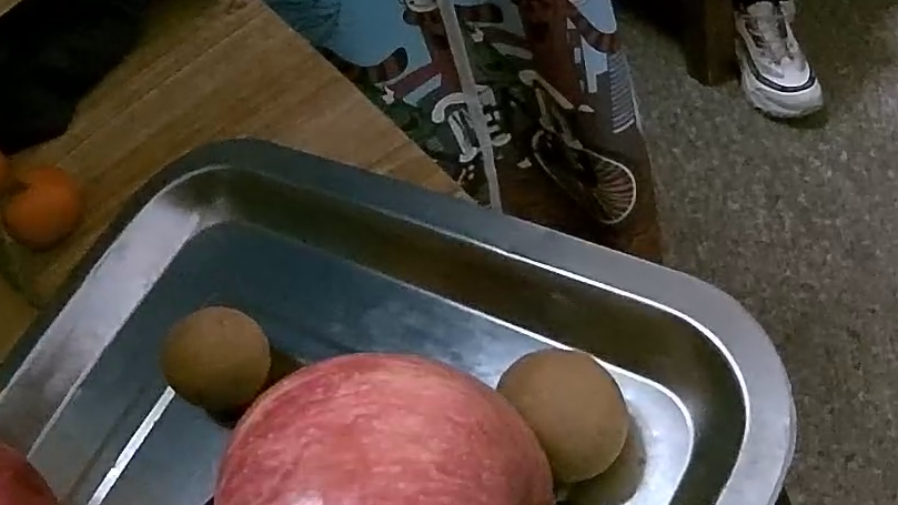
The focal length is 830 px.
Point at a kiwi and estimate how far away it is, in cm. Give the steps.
Pixel: (564, 414)
Edges: (534, 351), (609, 470)
Apparent size = √((609 - 534)² + (470 - 351)²) = 141 px
True size ≈ 2.9 cm
Depth = focal length · true size / apparent size = 830 · 2.9 / 141 = 17.1 cm
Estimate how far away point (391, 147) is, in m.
0.249
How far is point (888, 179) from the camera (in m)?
0.984
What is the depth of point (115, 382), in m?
0.234
